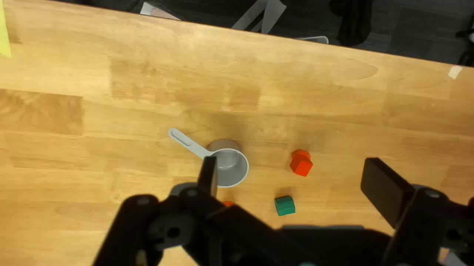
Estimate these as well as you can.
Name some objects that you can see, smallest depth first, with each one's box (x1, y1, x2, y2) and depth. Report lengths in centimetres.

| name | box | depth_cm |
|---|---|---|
| yellow paper | [0, 0, 11, 58] | 43.5 |
| orange object | [290, 150, 313, 177] | 53.6 |
| gray measuring cup | [168, 128, 249, 187] | 57.2 |
| green block | [275, 196, 296, 216] | 60.7 |

